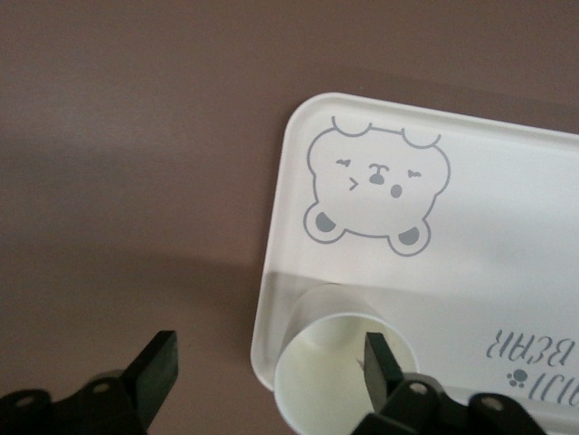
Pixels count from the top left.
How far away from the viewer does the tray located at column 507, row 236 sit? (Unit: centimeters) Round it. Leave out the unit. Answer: 26
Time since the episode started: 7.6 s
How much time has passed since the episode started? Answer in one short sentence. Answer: 7.6 s have passed since the episode started.
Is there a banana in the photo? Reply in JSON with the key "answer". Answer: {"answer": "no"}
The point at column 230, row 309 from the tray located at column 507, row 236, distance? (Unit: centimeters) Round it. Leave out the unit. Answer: 21
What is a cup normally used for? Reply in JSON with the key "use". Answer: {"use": "holding drinks"}
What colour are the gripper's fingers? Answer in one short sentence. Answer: The gripper's fingers are black.
